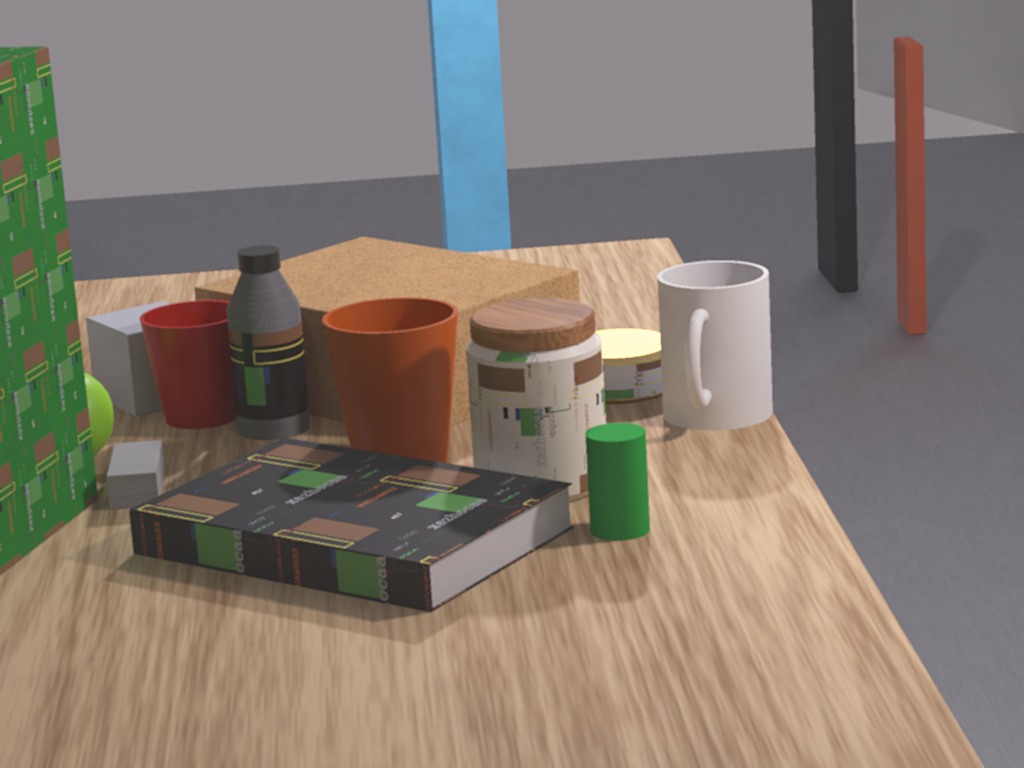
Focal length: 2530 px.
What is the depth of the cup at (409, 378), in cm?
169.4
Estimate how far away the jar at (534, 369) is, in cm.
172.4
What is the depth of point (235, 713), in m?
1.343
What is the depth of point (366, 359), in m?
1.668
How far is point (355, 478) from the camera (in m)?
1.612
